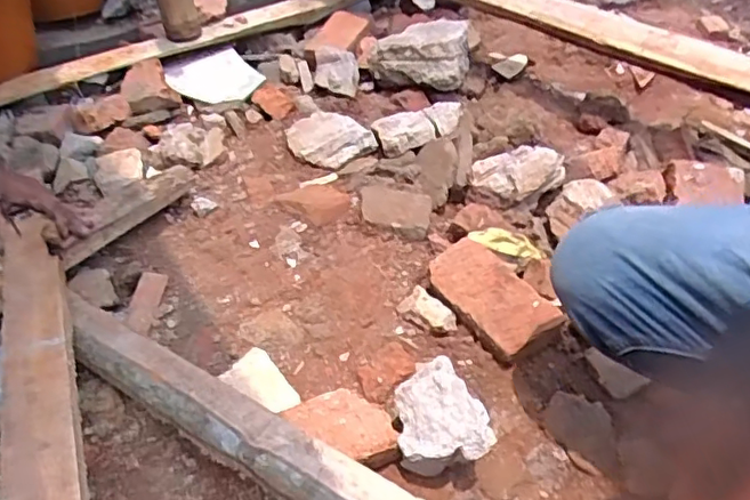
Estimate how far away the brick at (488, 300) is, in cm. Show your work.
Endpoints: (449, 246), (538, 343)
Real size ≈ 16.0 cm
Size in the image = √((538 − 449)² + (343 − 246)²) = 132 px
Focal length ≈ 640 px
Distance = focal length × real size / size in the image = 640 × 16.0 / 132 = 77.6 cm
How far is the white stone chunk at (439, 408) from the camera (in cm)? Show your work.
Endpoints: (444, 355), (444, 458)
Real size ≈ 10.3 cm
Size in the image = 458 − 355 = 103 px
Distance = focal length × real size / size in the image = 640 × 10.3 / 103 = 64.0 cm
